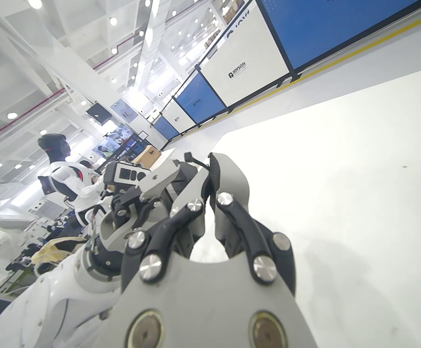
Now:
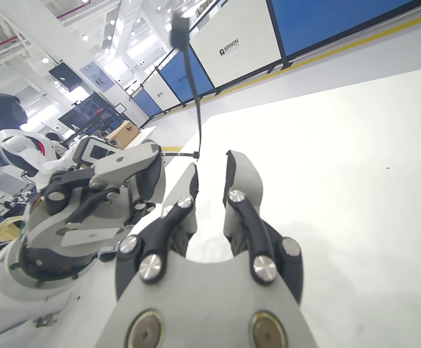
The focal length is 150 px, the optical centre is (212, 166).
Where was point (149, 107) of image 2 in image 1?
[168, 131]
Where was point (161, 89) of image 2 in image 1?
[178, 114]
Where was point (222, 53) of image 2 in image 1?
[231, 76]
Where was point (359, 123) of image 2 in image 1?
[368, 126]
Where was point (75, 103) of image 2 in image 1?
[105, 135]
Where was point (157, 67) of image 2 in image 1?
[173, 96]
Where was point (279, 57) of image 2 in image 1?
[287, 71]
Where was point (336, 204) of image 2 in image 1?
[353, 207]
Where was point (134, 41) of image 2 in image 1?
[153, 77]
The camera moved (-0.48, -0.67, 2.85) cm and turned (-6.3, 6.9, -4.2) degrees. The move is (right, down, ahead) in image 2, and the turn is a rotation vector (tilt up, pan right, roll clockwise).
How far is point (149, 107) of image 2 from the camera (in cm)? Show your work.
In image 1: (168, 131)
Lens distortion: small
With the camera's turn undone = (168, 131) rotated by (6.3, -6.9, 4.2) degrees = (149, 107)
Shift in x = 149 - 149 = 0 px, too small to triangulate
Depth by eye ≈ 431.2 cm
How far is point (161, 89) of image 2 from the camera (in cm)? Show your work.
In image 1: (178, 114)
Lens distortion: small
With the camera's turn undone = (178, 114) rotated by (6.3, -6.9, 4.2) degrees = (161, 89)
Shift in x = 161 - 161 = 0 px, too small to triangulate
Depth by eye ≈ 359.5 cm
